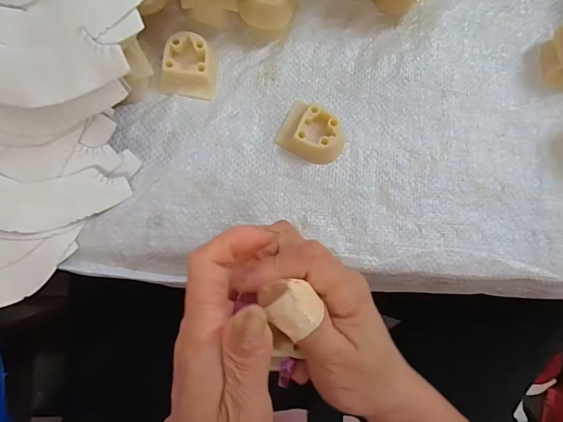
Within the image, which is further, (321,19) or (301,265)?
(321,19)

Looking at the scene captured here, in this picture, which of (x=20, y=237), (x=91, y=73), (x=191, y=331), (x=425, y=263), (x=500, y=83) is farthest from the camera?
(x=500, y=83)

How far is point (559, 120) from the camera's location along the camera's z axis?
29.6cm

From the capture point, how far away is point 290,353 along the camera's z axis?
184 mm

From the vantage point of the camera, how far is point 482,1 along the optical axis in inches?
12.03

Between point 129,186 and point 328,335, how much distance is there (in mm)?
164

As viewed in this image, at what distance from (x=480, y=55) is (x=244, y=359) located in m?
0.29

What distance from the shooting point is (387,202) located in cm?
27.5

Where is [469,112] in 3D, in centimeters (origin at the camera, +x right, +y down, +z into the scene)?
(15.1, -7.9, 29.3)

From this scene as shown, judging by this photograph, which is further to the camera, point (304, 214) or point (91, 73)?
point (304, 214)

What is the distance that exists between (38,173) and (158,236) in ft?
0.26

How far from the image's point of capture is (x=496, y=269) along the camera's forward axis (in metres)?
0.28

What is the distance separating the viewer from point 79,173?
0.24 metres

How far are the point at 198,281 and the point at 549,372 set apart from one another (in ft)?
3.97

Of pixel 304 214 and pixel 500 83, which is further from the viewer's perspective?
pixel 500 83

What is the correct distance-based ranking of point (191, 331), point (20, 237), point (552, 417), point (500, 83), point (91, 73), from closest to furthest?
point (191, 331), point (91, 73), point (20, 237), point (500, 83), point (552, 417)

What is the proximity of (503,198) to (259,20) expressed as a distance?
22.5 cm

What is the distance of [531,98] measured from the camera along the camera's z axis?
0.30 meters

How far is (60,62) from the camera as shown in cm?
20.8

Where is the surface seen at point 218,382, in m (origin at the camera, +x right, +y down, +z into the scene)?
(-0.026, 0.072, 0.163)

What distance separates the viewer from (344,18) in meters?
0.29

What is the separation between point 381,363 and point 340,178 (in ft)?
0.44

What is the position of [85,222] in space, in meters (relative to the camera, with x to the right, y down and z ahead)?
(-0.125, 0.007, 0.250)
